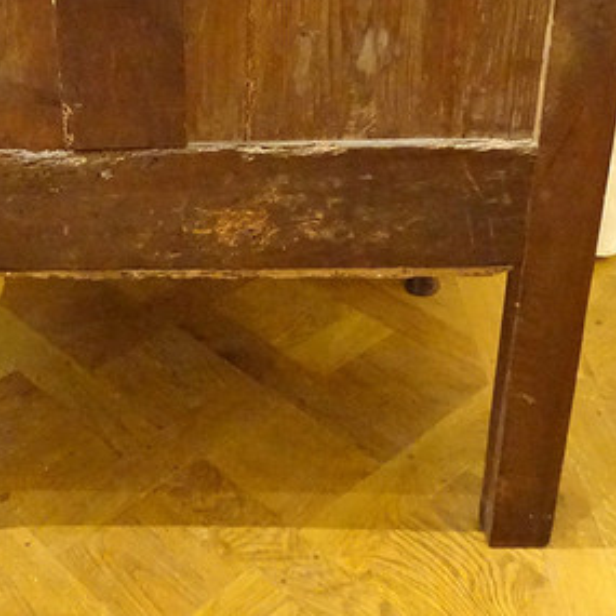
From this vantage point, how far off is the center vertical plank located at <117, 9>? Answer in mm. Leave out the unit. 1417
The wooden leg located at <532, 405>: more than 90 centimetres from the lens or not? yes
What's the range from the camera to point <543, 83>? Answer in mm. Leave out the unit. 1436
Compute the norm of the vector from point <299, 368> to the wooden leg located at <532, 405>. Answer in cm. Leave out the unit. 38.7
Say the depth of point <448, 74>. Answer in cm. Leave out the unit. 144.7
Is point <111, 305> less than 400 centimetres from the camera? yes
